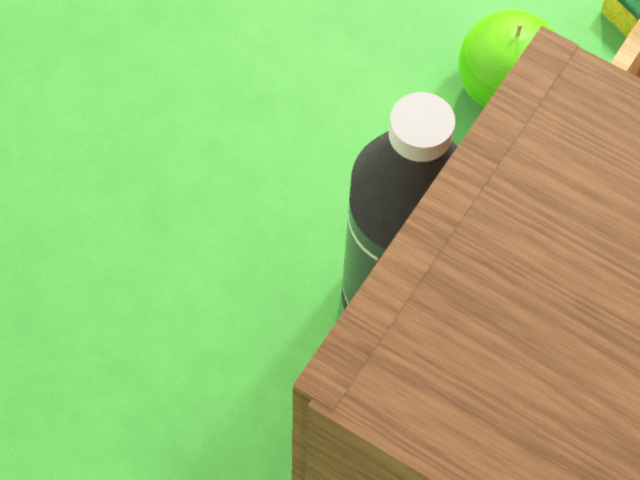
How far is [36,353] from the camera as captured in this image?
0.830 m

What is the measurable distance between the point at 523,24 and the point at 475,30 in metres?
0.029

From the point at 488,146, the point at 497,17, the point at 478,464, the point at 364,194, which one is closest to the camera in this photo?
the point at 478,464

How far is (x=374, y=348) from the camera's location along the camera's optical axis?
1.812 feet

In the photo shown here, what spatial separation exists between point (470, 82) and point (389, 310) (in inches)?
13.69

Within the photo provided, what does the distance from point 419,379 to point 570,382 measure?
0.057 meters

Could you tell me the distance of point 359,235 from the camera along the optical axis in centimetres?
74.6

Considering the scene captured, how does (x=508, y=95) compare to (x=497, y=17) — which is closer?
(x=508, y=95)

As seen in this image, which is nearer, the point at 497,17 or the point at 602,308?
the point at 602,308

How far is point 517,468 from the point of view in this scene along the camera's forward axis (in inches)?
20.97

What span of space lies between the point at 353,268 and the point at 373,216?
2.82 inches

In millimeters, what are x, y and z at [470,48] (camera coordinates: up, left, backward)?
(114, -90, -875)

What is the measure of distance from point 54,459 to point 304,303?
166mm

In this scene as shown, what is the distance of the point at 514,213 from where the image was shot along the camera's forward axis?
0.580 m

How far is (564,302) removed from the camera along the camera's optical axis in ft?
1.848

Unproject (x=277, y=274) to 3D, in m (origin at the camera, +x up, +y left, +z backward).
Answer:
(-0.020, 0.025, -0.856)

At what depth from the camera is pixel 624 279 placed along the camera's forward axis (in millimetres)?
568

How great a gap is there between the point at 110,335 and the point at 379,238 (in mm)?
191

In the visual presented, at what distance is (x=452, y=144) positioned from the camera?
710mm

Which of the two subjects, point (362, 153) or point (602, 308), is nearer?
point (602, 308)

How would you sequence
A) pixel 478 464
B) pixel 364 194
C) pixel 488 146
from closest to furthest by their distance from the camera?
pixel 478 464
pixel 488 146
pixel 364 194

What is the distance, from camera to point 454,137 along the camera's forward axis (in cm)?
90.1

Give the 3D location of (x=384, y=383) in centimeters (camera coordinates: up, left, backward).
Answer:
(-5.4, -2.4, -54.7)
